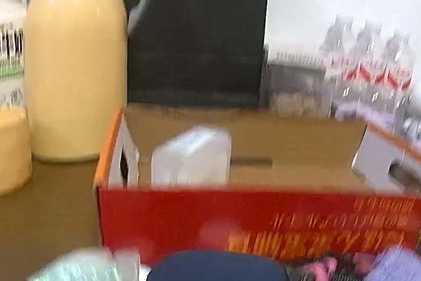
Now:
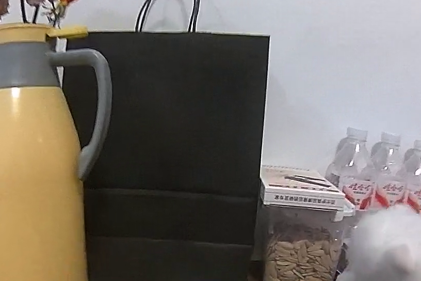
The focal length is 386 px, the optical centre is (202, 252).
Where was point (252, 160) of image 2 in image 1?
[258, 32]
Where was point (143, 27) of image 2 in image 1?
out of view
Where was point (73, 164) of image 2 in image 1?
[121, 25]
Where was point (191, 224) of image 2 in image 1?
[208, 79]
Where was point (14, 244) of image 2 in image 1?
[76, 80]
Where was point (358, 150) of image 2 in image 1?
[345, 32]
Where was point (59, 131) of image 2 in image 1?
[112, 0]
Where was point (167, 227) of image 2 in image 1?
[189, 82]
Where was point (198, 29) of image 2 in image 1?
out of view
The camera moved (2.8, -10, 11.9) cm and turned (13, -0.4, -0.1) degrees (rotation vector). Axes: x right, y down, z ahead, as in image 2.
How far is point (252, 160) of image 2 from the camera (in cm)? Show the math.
Same point in image 1: (258, 32)
Lens distortion: too large to triangulate
Depth ≈ 45.3 cm
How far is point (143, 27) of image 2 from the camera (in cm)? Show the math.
Same point in image 1: out of view, so can't triangulate
Depth ≈ 49.0 cm
